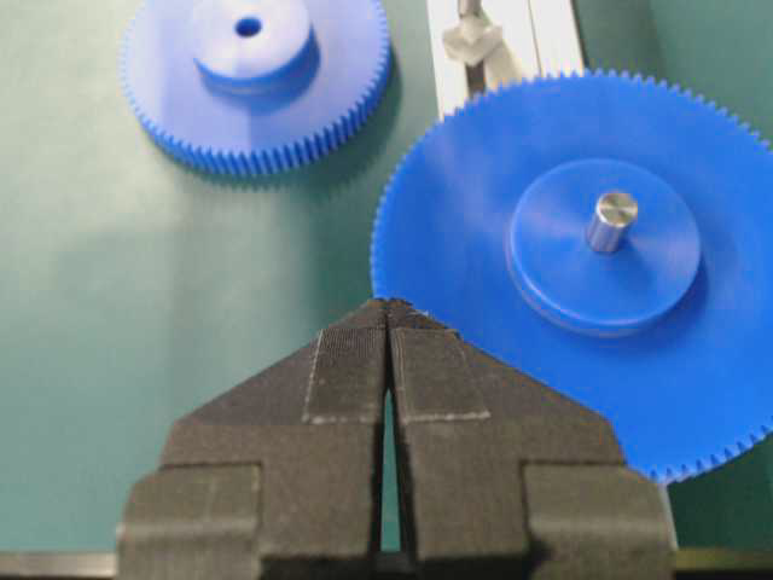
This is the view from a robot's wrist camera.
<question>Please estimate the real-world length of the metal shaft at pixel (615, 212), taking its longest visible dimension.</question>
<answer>2.0 centimeters</answer>
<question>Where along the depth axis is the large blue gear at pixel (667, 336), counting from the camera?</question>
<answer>24.1 centimeters</answer>
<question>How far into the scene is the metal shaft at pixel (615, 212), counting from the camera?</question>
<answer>22.8 centimeters</answer>
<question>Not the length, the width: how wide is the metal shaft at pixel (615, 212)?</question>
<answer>1.1 centimeters</answer>
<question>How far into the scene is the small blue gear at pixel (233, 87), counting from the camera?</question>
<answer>32.7 centimeters</answer>
